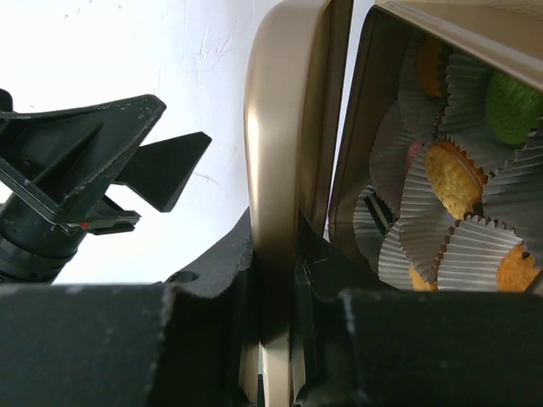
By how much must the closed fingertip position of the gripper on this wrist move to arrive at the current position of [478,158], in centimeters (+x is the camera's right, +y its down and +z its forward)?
(9.5, -3.8, 0.2)

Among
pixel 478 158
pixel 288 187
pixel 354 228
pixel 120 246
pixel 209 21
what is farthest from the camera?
pixel 120 246

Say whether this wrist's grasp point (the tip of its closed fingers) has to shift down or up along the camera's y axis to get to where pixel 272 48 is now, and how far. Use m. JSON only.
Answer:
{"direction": "up", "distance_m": 0.056}

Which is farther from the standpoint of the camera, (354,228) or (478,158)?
(354,228)

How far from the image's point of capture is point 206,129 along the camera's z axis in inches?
19.78

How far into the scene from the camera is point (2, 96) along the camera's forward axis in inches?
10.04

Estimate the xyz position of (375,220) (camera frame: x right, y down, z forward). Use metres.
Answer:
(0.079, 0.011, 0.261)

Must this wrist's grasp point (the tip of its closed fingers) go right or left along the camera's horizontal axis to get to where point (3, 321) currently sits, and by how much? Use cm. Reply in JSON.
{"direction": "left", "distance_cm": 2.6}

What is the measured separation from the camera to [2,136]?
0.677ft

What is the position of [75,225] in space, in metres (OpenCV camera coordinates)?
(-0.128, 0.013, 0.211)

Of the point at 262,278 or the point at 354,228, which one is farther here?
the point at 354,228

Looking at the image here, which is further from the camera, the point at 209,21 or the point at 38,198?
the point at 209,21

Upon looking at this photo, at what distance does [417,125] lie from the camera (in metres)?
0.202

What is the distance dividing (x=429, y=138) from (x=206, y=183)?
1.352ft

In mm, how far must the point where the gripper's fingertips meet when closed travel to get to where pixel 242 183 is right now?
410

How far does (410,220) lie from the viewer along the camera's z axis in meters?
0.206

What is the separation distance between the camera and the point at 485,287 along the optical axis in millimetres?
155

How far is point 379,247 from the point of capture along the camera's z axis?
0.854 feet

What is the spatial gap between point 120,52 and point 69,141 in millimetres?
296

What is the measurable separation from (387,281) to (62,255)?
0.807ft

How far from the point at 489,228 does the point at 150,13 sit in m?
0.456

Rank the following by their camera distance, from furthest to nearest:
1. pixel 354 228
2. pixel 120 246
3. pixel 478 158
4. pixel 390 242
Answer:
pixel 120 246, pixel 354 228, pixel 390 242, pixel 478 158

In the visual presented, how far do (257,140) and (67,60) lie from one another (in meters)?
0.495

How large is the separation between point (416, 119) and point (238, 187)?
1.255ft

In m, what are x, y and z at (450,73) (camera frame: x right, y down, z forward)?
(0.087, -0.065, 0.162)

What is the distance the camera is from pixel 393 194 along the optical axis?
0.239 metres

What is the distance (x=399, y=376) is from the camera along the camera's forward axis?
0.036 m
